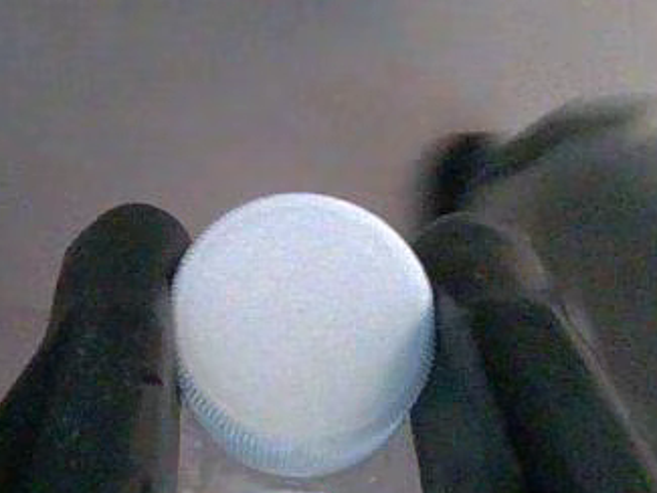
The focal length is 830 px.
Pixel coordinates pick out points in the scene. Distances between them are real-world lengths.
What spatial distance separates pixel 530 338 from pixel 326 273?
0.02 meters

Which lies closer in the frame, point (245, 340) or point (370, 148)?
point (245, 340)

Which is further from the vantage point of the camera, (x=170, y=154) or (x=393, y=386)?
(x=170, y=154)

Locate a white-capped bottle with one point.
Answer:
(304, 328)

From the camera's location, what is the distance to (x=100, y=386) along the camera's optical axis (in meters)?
0.07

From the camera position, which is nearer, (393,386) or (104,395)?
(104,395)

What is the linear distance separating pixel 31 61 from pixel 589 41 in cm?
41.5

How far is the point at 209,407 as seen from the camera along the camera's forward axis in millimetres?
83

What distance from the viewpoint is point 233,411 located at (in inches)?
3.26

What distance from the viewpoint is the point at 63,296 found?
0.08 meters

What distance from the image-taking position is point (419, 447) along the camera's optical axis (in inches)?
3.71

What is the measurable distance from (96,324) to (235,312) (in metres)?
0.02

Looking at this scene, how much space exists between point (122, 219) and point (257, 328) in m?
0.02

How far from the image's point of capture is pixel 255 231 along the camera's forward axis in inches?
3.50

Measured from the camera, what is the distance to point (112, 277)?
0.08 meters

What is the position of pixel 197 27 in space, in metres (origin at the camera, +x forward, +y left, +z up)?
(0.603, 0.098, 0.164)

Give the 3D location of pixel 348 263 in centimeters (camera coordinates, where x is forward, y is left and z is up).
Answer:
(8.8, -0.2, -0.2)

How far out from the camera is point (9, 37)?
0.60m
